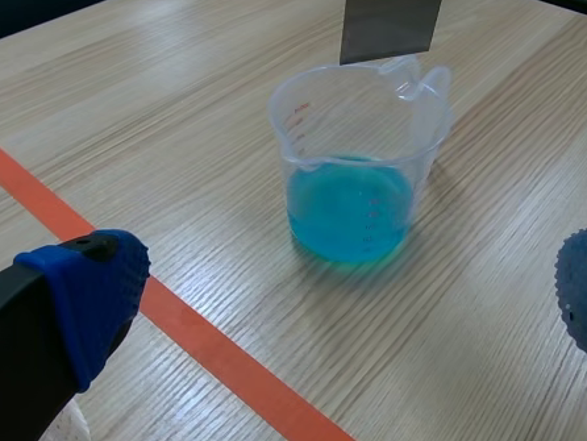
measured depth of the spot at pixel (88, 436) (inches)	9.5
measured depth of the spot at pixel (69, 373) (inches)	3.6
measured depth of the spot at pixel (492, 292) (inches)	11.5
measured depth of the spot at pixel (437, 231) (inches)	12.9
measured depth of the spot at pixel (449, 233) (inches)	12.8
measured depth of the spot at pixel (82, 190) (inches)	14.3
